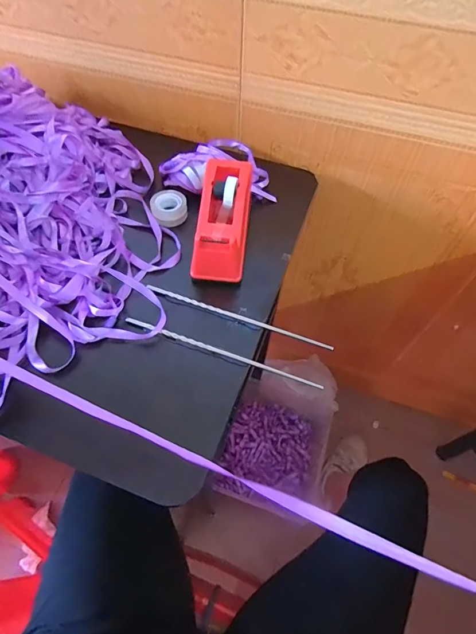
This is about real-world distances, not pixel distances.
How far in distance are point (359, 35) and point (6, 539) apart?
1.274m

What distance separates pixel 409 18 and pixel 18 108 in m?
0.503

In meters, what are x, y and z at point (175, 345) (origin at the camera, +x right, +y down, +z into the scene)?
(-0.069, 0.031, 0.402)

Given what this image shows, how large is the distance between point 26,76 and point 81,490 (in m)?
0.664

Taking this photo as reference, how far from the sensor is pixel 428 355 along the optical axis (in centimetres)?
98.9

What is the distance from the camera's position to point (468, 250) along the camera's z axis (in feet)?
2.083

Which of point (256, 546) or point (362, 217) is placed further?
point (256, 546)

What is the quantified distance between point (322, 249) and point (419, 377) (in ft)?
1.862

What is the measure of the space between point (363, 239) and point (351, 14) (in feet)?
1.131

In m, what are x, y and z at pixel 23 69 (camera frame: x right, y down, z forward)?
(-0.349, -0.405, 0.599)

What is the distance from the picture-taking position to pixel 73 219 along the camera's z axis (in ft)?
1.559

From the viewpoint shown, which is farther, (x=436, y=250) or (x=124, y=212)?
(x=436, y=250)

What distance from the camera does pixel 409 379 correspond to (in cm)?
106.4

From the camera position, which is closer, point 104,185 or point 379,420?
point 104,185

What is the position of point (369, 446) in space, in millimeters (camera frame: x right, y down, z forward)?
(417, 410, 1164)

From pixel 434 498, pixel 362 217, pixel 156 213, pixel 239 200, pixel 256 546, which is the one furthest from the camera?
pixel 256 546

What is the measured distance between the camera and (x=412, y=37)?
425mm

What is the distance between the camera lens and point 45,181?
46.7 cm

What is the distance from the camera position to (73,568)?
45.8 cm

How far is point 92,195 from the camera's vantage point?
497 mm

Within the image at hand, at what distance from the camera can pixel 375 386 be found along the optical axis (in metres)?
1.107

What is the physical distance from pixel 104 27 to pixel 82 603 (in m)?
0.767

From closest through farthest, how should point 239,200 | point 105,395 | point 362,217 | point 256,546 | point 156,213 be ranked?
1. point 105,395
2. point 239,200
3. point 156,213
4. point 362,217
5. point 256,546
